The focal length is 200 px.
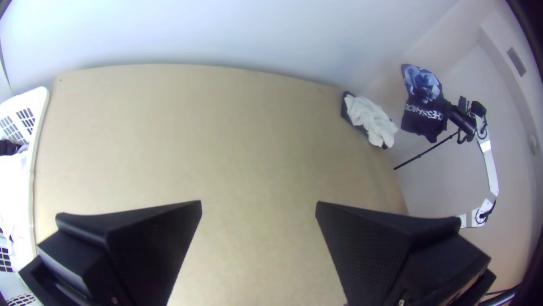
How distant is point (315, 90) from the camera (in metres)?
0.697

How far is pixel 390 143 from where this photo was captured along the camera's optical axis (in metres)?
0.668

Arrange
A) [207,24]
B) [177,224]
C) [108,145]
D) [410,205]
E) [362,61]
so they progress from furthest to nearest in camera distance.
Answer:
1. [410,205]
2. [362,61]
3. [207,24]
4. [108,145]
5. [177,224]

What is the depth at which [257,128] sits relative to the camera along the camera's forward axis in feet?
1.553

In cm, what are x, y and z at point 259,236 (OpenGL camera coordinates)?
(0.3, -15.2, -35.5)

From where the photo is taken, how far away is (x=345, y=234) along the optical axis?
0.076m

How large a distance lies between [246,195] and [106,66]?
58.1 centimetres

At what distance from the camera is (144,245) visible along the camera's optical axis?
0.054 meters

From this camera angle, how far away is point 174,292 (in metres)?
0.241

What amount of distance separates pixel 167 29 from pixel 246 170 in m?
0.452

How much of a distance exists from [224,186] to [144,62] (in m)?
0.474

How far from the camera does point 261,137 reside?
1.523 ft

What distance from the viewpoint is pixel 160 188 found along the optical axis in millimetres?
311

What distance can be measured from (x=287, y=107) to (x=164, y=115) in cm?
34.5

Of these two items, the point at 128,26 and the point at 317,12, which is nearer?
the point at 128,26

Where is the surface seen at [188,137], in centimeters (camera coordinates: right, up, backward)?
(-14.2, 4.0, -37.9)

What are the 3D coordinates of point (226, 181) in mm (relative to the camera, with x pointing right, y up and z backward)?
(-61, -47, -376)

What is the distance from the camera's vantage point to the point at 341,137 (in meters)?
0.632

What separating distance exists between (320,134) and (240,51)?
1.253ft

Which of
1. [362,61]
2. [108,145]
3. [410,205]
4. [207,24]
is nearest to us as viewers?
[108,145]

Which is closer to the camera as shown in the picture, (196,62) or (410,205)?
(196,62)

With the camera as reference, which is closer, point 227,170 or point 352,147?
point 227,170

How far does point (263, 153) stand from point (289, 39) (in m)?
0.448
